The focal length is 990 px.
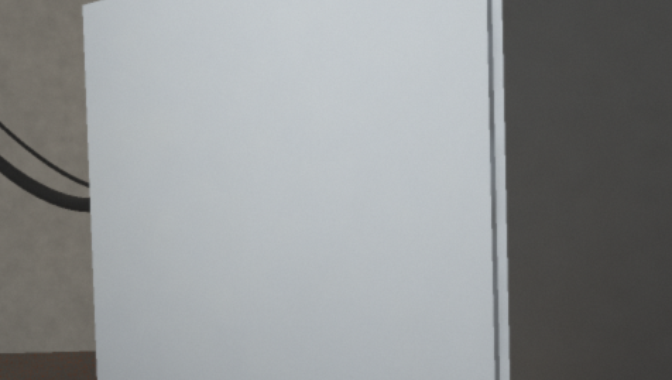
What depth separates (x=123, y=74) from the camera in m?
0.58

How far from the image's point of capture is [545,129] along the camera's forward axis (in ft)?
1.38

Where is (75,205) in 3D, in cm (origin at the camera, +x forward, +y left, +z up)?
(81.7, 21.4, -1.3)

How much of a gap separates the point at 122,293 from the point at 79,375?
0.42 metres

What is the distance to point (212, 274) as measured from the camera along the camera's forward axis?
0.53m

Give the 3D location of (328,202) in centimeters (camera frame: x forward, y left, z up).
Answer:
(46.4, 0.4, -0.6)

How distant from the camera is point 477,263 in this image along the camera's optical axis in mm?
404

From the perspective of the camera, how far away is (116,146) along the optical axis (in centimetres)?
58.8

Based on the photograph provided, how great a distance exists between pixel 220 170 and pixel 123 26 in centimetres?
12.1

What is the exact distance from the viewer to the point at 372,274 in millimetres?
446

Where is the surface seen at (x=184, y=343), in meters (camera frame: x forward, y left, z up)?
(0.546, 0.084, -0.085)

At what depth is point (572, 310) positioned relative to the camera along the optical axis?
0.43m

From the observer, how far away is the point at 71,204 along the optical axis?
82.0 centimetres

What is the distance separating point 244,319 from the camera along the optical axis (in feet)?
1.67
